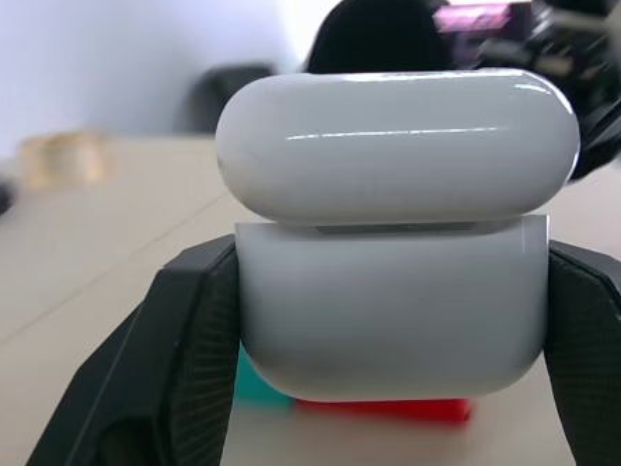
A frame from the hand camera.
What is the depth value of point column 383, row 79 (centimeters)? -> 8.4
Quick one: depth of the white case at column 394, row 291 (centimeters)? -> 8.5
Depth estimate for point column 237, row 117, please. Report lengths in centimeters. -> 8.3
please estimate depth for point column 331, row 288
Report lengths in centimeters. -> 8.6
